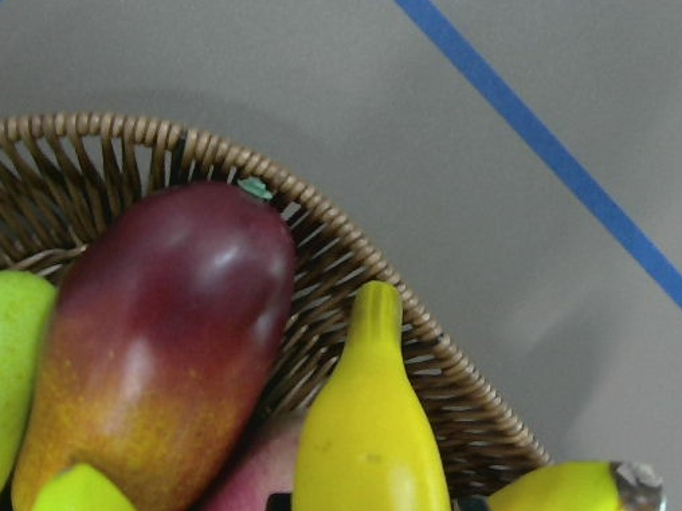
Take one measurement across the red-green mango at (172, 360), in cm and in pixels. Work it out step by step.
Physical size ≈ 6.2 cm
Edge pixels: (44, 333), (266, 381)
Size in pixels = sqrt((266 - 44)^2 + (381 - 333)^2) = 227 px
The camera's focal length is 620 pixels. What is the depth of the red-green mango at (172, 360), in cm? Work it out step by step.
Depth = focal length * physical size / size in pixels = 620 * 6.2 / 227 = 16.9 cm
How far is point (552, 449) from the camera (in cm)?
26.0
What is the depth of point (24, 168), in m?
0.18
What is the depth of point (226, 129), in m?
0.23
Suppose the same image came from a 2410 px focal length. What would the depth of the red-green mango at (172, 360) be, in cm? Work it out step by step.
Depth = focal length * physical size / size in pixels = 2410 * 6.2 / 227 = 65.8 cm
